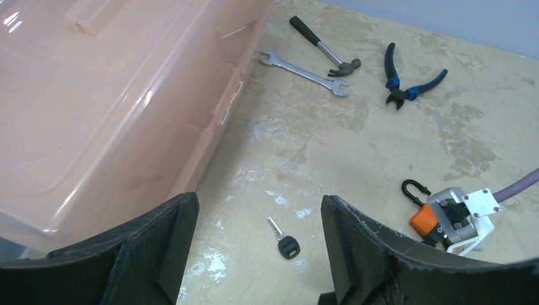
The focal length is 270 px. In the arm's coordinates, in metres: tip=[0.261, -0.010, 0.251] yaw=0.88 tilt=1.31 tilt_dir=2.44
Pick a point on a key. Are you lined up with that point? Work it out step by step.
Key: at (288, 246)
Where the gripper would land if lowered straight down: (253, 253)
Error right in the image ≈ 0.047 m
Error up in the image ≈ 0.010 m
Image right, in the arm's axes = (cos(yaw), sin(yaw)) = (cos(0.88), sin(0.88)) = (0.637, 0.771)
Image up, in the arm's axes = (-sin(yaw), cos(yaw)) = (-0.771, 0.637)
Move = error right × image right + error up × image up = 0.047 × (0.637, 0.771) + 0.010 × (-0.771, 0.637) = (0.022, 0.043) m
Target = tip + move = (0.261, -0.010) + (0.022, 0.043) = (0.283, 0.033) m
Length of the move = √(0.022² + 0.043²) = 0.048 m
Lined up (within 0.02 m)? 0.048 ≥ 0.02, so no
